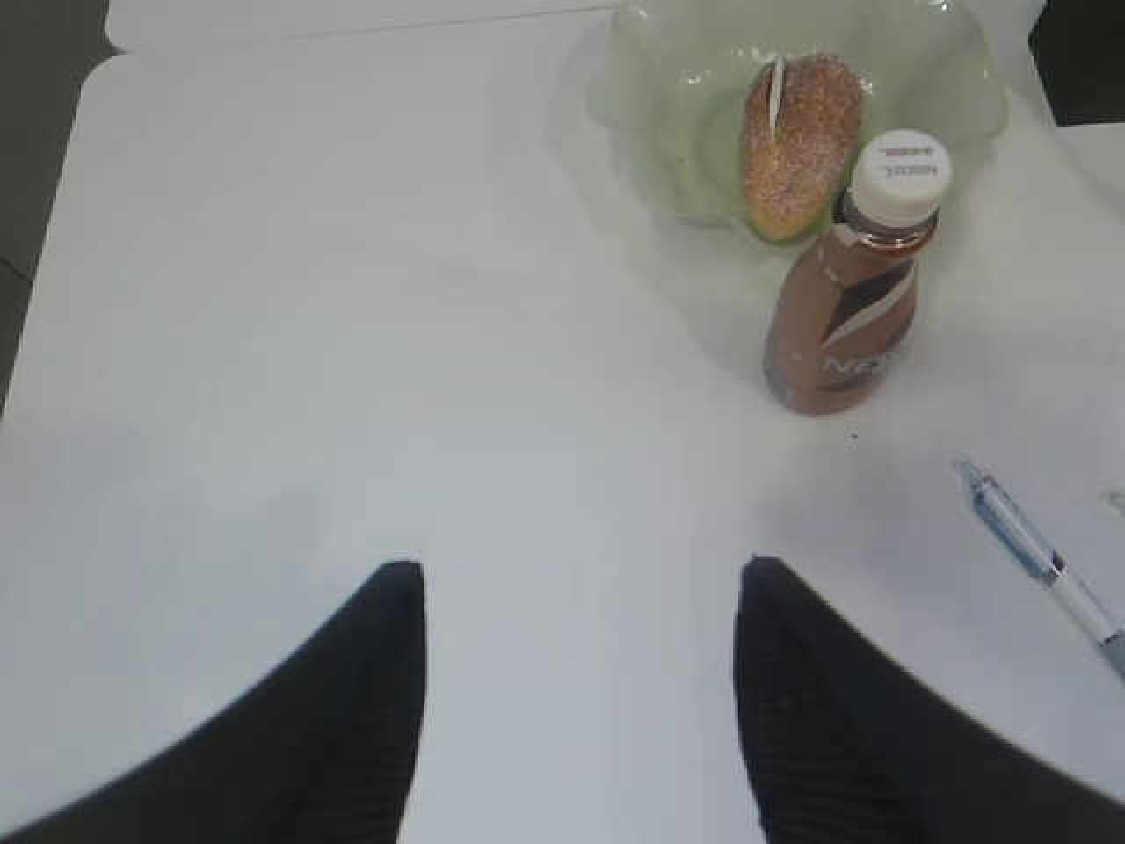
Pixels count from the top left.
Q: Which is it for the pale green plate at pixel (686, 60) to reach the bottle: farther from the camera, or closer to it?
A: Closer
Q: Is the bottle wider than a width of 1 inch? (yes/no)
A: Yes
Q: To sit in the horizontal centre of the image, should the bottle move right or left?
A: Left
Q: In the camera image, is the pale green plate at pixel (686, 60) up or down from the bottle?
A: Up
